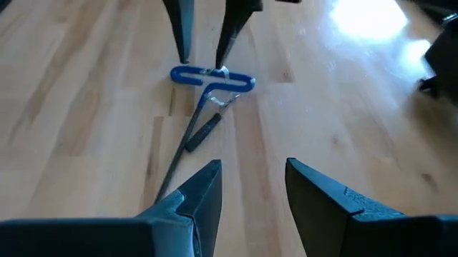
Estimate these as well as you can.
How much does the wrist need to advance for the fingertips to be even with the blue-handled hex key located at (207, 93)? It's 18.1cm.
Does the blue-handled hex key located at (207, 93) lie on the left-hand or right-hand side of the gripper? Left for the blue-handled hex key located at (207, 93).
